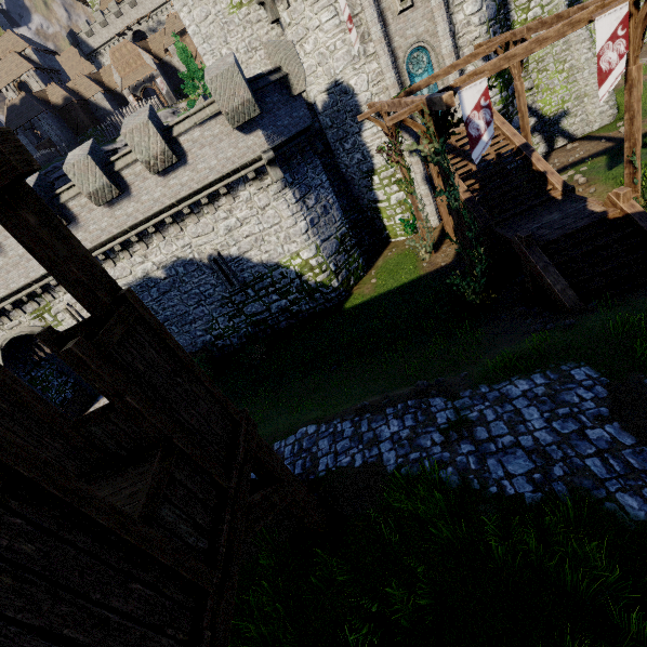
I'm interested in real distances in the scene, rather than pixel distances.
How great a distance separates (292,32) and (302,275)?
12359 millimetres

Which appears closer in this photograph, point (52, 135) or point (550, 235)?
point (550, 235)

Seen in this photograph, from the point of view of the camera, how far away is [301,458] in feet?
27.0

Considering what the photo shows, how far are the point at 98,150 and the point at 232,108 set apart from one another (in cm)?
630

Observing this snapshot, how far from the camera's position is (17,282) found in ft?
56.9

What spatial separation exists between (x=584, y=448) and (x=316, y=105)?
2085cm

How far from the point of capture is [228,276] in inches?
720

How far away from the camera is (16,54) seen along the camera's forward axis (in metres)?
49.5

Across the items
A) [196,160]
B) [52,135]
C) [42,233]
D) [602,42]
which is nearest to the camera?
[42,233]

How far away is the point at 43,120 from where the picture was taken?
47.6m

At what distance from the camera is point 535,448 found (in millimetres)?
5734

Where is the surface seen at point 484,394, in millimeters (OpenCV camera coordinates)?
(3439, 1516, 7363)

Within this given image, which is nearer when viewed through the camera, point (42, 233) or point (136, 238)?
point (42, 233)

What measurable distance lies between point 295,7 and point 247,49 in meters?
3.89

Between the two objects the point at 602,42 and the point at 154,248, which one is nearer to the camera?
the point at 602,42

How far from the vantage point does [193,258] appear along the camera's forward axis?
17.8 metres

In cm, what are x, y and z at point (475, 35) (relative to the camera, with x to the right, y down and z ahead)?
(749, -1419, 1691)

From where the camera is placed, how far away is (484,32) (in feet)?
55.6

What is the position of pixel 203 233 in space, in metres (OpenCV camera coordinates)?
(-5.89, -4.45, 17.14)

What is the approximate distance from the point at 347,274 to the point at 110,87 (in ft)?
191

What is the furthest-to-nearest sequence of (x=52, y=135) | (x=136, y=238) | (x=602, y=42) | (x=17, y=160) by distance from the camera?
(x=52, y=135) > (x=136, y=238) > (x=602, y=42) > (x=17, y=160)

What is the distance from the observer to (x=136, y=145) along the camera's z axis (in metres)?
14.1

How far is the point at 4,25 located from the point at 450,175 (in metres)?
77.7
